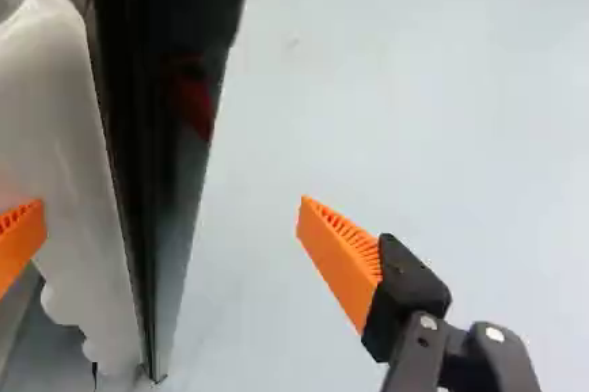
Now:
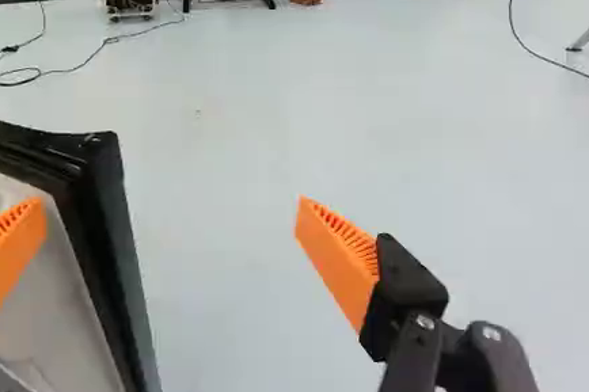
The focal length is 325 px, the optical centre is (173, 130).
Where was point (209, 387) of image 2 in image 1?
[251, 294]
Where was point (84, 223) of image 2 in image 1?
moved
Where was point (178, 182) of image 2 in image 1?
[259, 105]
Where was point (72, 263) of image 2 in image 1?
moved
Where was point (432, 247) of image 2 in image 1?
[527, 248]
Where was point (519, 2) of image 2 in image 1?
out of view
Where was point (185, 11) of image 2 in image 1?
out of view
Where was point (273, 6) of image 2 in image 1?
out of view
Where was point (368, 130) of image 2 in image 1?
[492, 109]
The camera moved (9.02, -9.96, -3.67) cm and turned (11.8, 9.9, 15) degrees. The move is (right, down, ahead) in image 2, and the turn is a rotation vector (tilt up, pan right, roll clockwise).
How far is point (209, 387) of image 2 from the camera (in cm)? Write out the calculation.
Match in image 1: (251, 294)
Lens distortion: small
With the camera's turn undone = (251, 294) rotated by (-11.8, -9.9, -15) degrees = (252, 357)
Shift in x = 252 - 209 = 43 px
Pixels from centre = 252 - 173 = 79 px
Depth = (focal length · move right - pixels from centre · move ahead) / shift = (325 · 9.02 - 79 · (-3.67)) / 43 = (2931.5 - (-289.93)) / 43 = 3221.43 / 43 = 74.9 cm
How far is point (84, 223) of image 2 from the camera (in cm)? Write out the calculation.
Match in image 1: it moved, so can't triangulate
Estimated depth ≈ 18.2 cm
